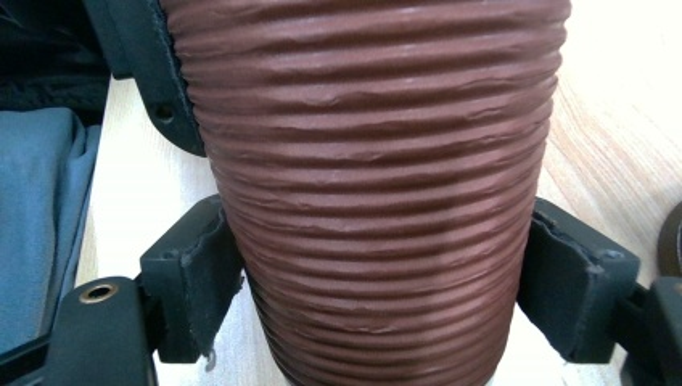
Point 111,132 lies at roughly 21.9 cm from the camera.
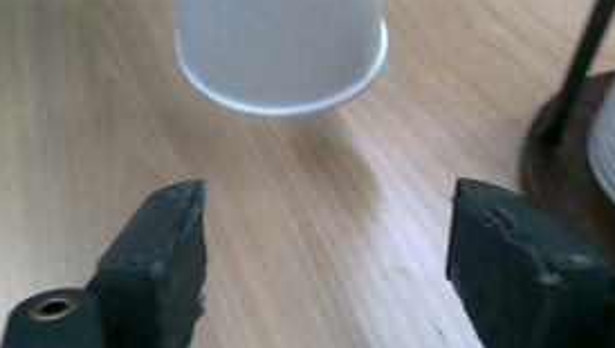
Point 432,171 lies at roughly 20.3 cm from the camera.
